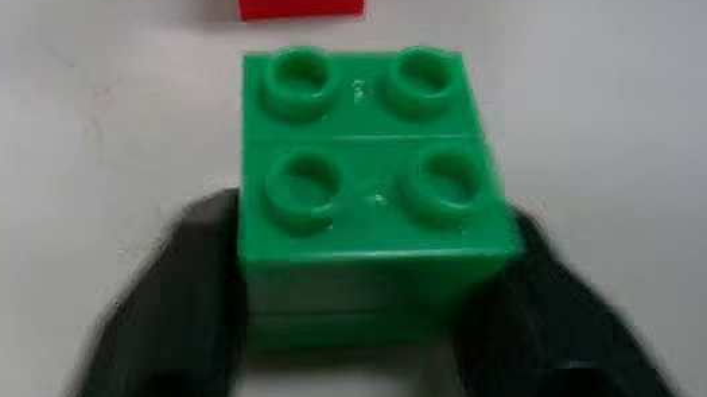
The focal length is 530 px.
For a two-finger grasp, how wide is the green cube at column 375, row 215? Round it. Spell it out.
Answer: Three centimetres.
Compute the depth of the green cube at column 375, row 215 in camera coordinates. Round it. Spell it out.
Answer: Seven centimetres.
